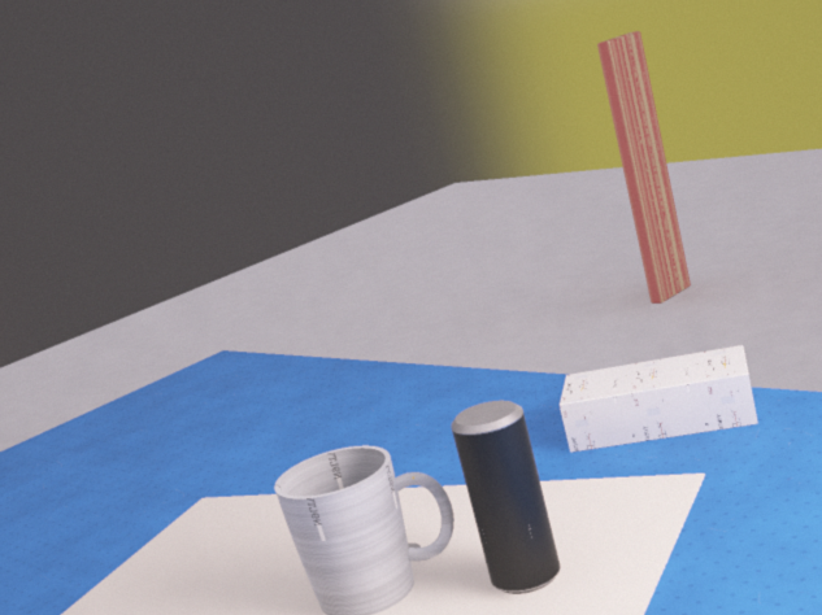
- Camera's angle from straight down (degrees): 76
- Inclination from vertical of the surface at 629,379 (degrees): 90
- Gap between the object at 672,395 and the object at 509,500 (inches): 8.0
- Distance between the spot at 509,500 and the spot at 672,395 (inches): 11.0
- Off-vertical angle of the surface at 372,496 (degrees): 2
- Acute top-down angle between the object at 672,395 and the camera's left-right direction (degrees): 12
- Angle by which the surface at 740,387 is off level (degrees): 90
